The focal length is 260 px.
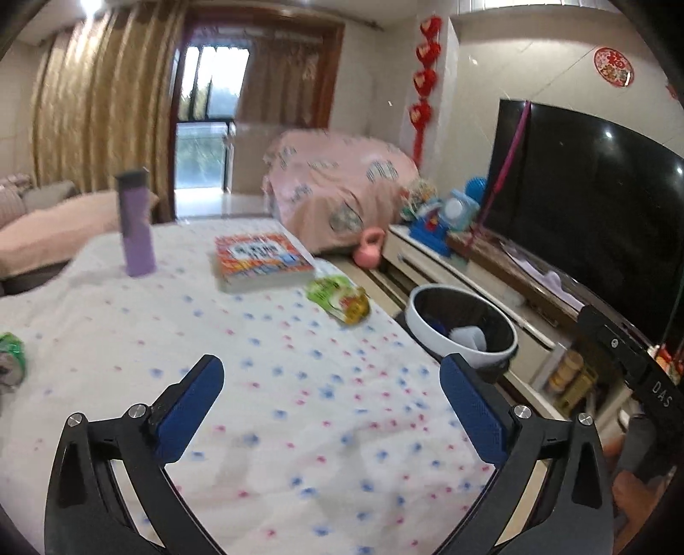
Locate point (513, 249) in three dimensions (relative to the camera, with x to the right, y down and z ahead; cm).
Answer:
(91.8, -15.4, 107.4)

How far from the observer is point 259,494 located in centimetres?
15.6

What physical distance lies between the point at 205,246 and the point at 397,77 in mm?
2250

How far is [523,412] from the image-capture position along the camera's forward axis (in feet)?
0.199

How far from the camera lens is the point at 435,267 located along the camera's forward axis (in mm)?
1217

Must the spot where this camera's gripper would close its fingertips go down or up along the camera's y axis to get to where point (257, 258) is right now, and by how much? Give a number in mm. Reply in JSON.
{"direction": "up", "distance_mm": 75}

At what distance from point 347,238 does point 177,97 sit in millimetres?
1926

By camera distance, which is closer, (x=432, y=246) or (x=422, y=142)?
(x=432, y=246)

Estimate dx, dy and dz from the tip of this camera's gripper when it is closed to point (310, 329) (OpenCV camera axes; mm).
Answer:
(-26, 33, 232)

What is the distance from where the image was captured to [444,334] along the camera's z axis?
0.450 meters

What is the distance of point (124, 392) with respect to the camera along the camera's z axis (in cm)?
20.2

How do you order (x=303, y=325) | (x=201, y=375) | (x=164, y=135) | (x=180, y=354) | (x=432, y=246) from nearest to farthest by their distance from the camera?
(x=201, y=375) → (x=180, y=354) → (x=303, y=325) → (x=432, y=246) → (x=164, y=135)

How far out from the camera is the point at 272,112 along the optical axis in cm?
293.6

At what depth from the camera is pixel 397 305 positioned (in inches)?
53.33

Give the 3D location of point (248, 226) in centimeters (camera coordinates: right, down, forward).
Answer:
(-22.0, -14.6, 68.3)

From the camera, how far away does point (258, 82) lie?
2641 millimetres

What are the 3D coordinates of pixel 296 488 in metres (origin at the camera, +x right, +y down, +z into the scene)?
(-0.028, 0.173, 0.168)

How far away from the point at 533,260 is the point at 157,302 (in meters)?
1.300

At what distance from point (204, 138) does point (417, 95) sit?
2836 millimetres

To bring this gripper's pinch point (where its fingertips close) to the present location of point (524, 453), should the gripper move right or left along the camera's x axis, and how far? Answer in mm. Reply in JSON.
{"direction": "right", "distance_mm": 53}

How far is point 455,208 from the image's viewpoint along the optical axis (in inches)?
49.69

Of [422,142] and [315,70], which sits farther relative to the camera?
[315,70]

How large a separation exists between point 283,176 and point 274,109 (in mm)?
1875

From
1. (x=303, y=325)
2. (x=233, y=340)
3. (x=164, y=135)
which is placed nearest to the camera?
(x=233, y=340)

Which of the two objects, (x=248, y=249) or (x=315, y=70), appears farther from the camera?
(x=315, y=70)

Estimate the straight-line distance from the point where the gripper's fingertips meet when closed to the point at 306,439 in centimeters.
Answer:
14.4

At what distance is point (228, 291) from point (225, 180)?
3.499m
